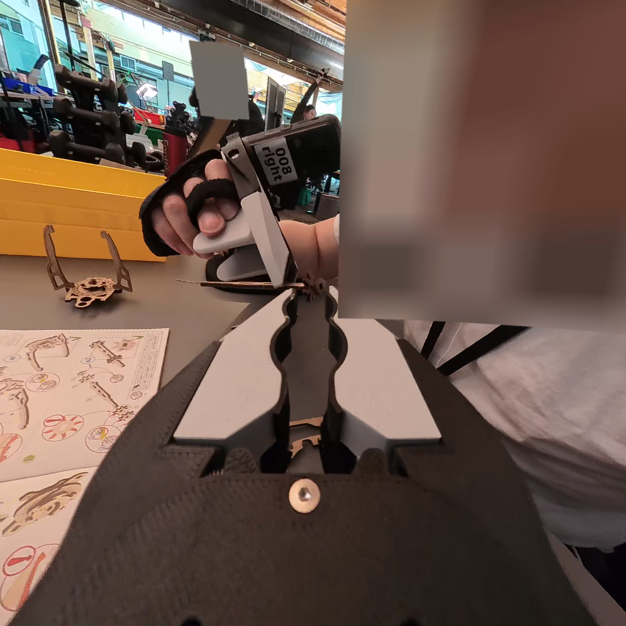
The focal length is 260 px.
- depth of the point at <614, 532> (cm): 29.7
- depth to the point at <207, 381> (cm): 7.9
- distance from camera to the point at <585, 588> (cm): 17.9
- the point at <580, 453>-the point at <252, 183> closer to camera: point at <252, 183>
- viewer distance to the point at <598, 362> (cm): 19.9
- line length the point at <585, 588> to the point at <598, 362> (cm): 15.5
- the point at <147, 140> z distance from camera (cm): 149.3
